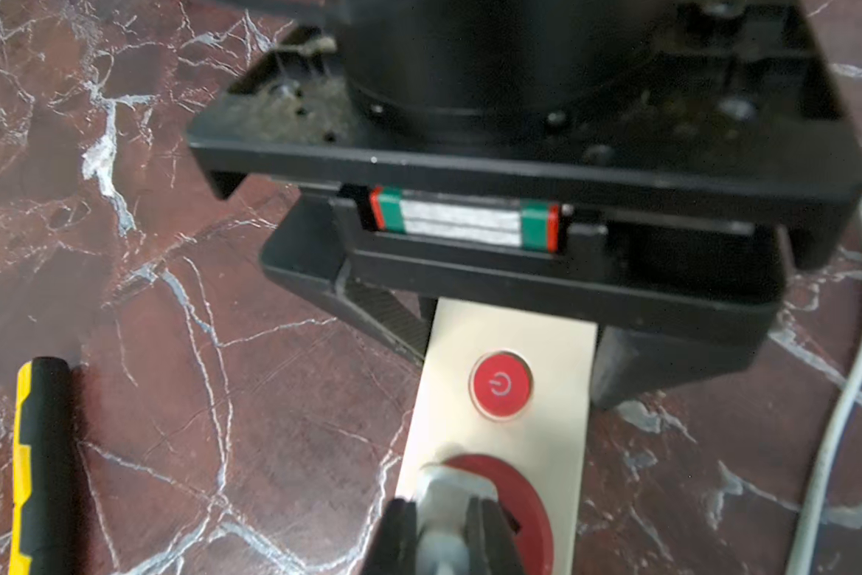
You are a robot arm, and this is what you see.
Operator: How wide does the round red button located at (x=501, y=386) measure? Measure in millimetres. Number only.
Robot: 17
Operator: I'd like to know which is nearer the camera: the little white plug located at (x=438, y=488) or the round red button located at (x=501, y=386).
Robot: little white plug
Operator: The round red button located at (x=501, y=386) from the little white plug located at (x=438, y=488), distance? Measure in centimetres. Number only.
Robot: 3.7
